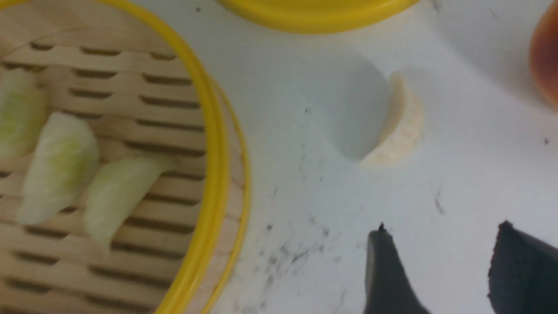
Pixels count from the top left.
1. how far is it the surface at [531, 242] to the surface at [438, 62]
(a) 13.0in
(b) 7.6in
b
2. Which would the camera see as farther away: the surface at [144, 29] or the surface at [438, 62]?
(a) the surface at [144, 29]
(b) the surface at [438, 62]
b
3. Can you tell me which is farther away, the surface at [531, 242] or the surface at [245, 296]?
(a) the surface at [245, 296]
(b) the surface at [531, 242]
a
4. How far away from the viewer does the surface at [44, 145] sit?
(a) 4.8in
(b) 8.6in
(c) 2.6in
b
